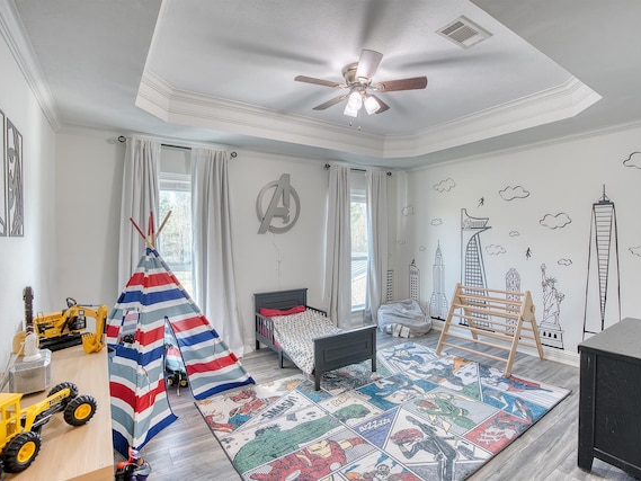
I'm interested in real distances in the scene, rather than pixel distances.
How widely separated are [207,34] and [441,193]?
3.86 meters

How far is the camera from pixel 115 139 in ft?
11.2

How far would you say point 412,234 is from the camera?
5.47 meters

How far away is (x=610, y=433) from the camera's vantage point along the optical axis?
1.99m

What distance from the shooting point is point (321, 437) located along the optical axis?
241cm

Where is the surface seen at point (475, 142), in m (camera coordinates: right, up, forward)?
(1.79, 1.13, 3.87)

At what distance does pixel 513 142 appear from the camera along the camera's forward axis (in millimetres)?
3890

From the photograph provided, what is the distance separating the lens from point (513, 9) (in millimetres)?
1599

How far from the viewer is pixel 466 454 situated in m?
2.24

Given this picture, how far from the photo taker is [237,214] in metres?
4.13

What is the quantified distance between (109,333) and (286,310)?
2089mm

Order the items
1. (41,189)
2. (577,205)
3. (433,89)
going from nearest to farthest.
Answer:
(41,189)
(433,89)
(577,205)

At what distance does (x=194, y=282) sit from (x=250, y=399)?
1516 mm

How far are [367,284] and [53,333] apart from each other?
405 cm

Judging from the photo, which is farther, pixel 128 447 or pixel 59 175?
pixel 59 175

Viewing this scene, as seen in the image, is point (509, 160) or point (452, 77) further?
point (509, 160)

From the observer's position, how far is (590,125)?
331 centimetres

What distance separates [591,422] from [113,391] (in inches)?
122

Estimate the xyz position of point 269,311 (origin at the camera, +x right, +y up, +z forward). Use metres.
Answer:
(-0.62, -0.87, 4.11)

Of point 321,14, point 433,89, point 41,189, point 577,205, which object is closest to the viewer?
point 321,14

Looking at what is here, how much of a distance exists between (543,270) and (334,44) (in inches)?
137

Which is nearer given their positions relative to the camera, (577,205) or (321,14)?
(321,14)

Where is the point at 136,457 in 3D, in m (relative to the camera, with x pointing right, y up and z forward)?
(-1.06, -1.25, 1.92)
